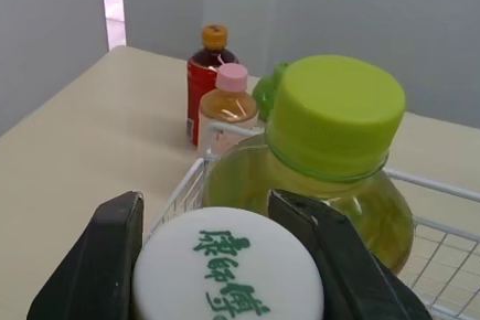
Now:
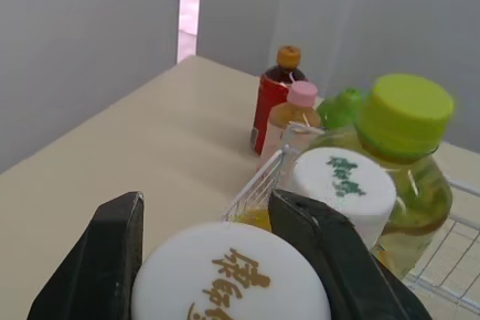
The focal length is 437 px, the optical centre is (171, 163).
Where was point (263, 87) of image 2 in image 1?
[191, 74]
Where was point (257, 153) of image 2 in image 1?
[194, 146]
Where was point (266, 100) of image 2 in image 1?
[196, 88]
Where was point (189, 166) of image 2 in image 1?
[121, 168]
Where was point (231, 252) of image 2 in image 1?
moved
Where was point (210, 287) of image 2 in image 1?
moved
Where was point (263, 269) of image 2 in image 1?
moved
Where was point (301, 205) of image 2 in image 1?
on the gripper
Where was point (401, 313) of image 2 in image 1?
on the gripper
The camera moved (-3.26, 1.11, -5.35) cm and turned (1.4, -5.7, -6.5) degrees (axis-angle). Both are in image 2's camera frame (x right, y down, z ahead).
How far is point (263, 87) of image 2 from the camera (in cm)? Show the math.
Match in image 1: (191, 74)
Lens distortion: small
With the camera's turn undone = (191, 74) rotated by (-1.4, 5.7, 6.5) degrees = (244, 89)
Disparity in x = 244 - 263 = -19 px
Pixels from centre = 244 - 171 = 73 px
Depth = (focal length * move right - pixels from centre * move ahead) / disparity = (437 * (-3.26) - 73 * (-5.35)) / (-19) = (-1424.62 - (-390.55)) / (-19) = -1034.07 / (-19) = 54.4 cm
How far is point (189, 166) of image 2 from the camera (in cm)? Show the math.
Match in image 1: (121, 168)
Lens distortion: small
With the camera's turn undone = (121, 168) rotated by (-1.4, 5.7, 6.5) degrees = (164, 175)
Disparity in x = 164 - 189 = -25 px
Pixels from centre = 164 - 171 = -7 px
Depth = (focal length * move right - pixels from centre * move ahead) / disparity = (437 * (-3.26) - (-7) * (-5.35)) / (-25) = (-1424.62 - 37.45) / (-25) = -1462.07 / (-25) = 58.5 cm
